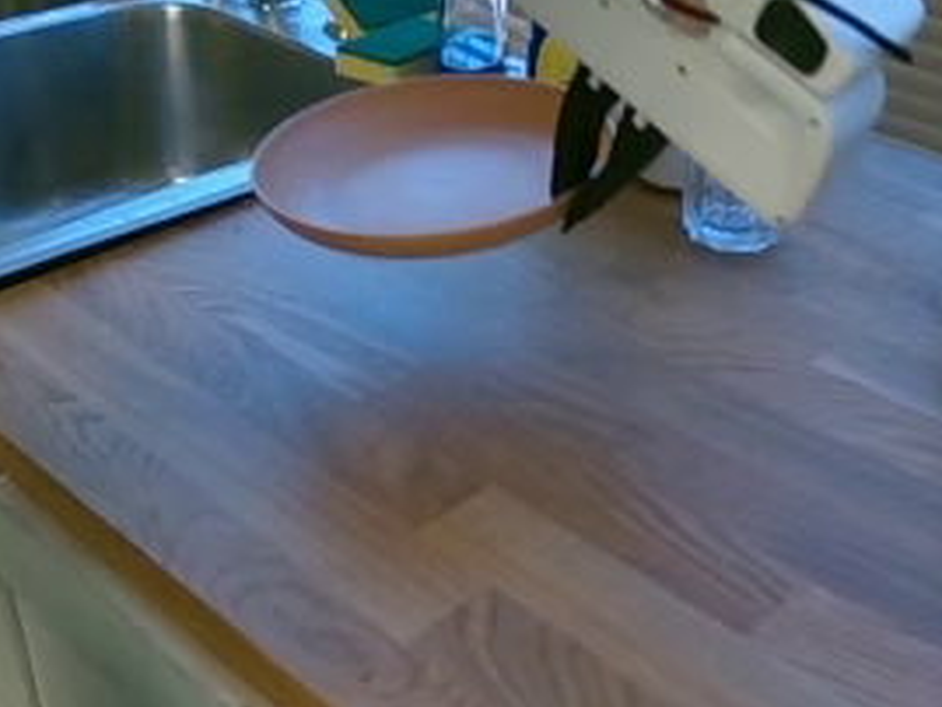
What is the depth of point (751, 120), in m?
0.558
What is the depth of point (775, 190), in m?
0.566
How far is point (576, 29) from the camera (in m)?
0.595
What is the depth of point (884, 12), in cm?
51.7
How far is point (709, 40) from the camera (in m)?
0.555
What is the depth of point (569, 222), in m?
0.668
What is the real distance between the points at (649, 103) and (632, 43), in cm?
2.6
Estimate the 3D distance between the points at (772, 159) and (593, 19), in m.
0.098
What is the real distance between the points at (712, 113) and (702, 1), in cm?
6.1
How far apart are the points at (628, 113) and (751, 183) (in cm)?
6.9
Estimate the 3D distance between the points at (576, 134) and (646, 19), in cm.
8.1
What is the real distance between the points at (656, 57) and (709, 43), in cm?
2.6
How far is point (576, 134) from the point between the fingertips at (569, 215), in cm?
5.6
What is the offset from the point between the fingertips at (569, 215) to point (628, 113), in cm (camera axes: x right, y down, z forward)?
2.2, -3.8, -7.3
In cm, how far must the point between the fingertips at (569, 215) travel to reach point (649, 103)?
10.6
